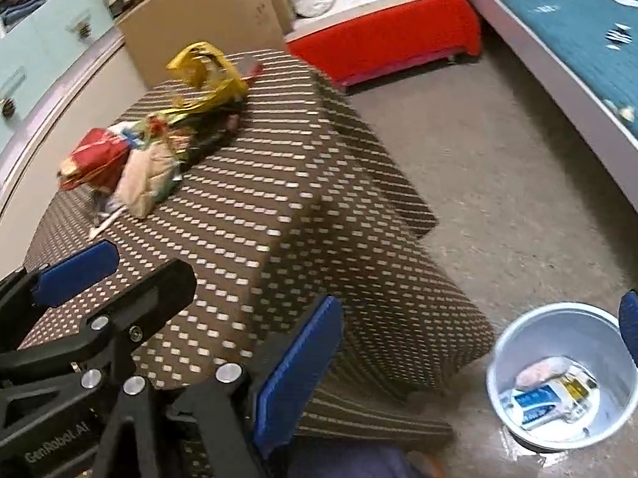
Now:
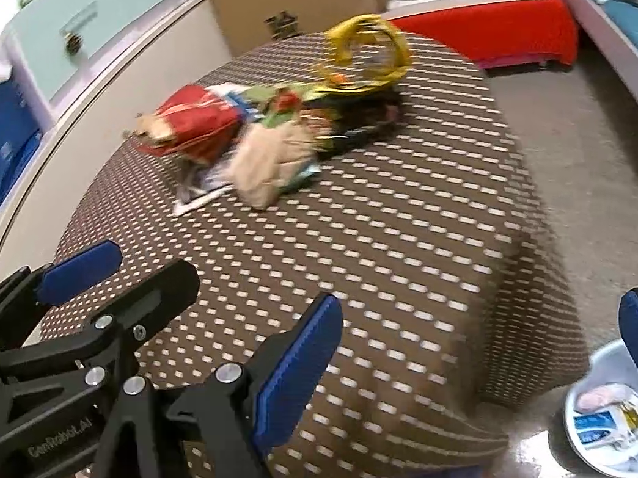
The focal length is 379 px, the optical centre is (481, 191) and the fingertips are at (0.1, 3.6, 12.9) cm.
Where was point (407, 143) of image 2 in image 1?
[242, 144]
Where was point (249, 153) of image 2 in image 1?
[128, 174]
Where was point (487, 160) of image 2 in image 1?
[294, 144]
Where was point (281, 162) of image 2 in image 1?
[150, 176]
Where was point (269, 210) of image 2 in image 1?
[149, 218]
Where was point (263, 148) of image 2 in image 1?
[137, 168]
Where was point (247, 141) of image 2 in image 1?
[129, 165]
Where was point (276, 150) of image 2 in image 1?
[146, 167]
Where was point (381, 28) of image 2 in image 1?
[205, 52]
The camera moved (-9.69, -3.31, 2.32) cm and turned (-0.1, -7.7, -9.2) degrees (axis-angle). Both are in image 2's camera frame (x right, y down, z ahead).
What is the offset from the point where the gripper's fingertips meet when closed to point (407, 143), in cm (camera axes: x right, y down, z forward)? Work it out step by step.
Same point in image 1: (242, 144)
Lens distortion: too large to triangulate
Depth by eye ≈ 26.1 cm
Right of the camera = (x - centre x) × depth / focal length = (407 - 481) × 26.1 / 379 = -5.1 cm
Down from the camera = (y - centre y) × depth / focal length = (143 - 191) × 26.1 / 379 = -3.3 cm
From the fingertips = (right, down, depth) - fingertips = (-5.1, -3.3, 26.1) - (0.1, 3.6, 12.9) = (-5.2, -6.9, 13.2) cm
Between the fingers? no
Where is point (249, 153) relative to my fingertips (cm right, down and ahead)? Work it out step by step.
Same point in image 1: (128, 174)
Lens distortion: too large to triangulate
Depth by eye ≈ 22.3 cm
Right of the camera ≈ -15.9 cm
Down from the camera ≈ -2.6 cm
From the fingertips = (right, down, depth) - fingertips = (-15.9, -2.6, 22.3) - (0.1, 3.6, 12.9) = (-16.0, -6.2, 9.4) cm
Between the fingers? no
